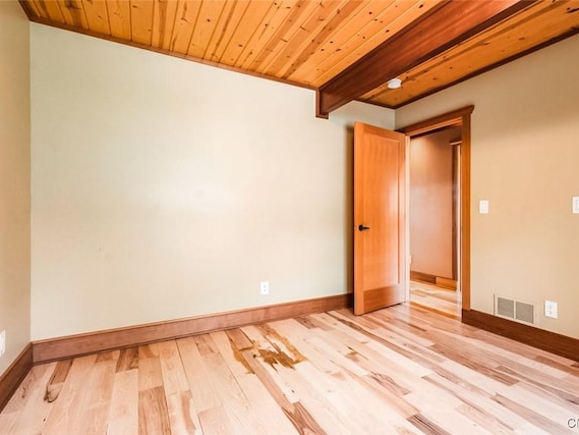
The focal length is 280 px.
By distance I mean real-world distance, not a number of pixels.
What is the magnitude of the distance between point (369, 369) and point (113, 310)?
6.30 feet

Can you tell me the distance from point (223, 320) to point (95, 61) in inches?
90.4

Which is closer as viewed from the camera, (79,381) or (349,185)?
(79,381)

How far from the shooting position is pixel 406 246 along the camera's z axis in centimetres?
338

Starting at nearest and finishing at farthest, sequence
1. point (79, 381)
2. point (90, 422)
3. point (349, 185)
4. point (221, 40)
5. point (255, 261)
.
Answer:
point (90, 422) → point (79, 381) → point (221, 40) → point (255, 261) → point (349, 185)

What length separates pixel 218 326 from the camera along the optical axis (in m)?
2.45

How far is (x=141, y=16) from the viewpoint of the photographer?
184cm

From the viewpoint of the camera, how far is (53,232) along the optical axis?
1.90 meters

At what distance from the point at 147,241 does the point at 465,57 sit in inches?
121

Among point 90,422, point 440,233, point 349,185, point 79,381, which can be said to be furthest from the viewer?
point 440,233

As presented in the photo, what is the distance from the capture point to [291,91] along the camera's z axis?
2826 mm

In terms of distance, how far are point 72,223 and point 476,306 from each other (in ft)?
11.4

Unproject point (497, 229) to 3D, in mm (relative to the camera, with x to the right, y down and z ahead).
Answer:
(1855, 110, 2526)

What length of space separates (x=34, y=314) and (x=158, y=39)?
218cm

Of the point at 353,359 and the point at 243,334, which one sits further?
the point at 243,334

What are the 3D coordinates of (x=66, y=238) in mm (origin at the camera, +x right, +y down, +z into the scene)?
(-1592, 153, 1929)

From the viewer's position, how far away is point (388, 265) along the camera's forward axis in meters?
3.18

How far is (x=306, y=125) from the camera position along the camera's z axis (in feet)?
9.56

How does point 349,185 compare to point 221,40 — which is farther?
point 349,185

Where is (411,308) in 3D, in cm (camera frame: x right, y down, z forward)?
(138, 102, 316)

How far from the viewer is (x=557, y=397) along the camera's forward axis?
63.3 inches

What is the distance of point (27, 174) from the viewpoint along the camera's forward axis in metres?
1.79

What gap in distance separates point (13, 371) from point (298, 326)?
6.52ft
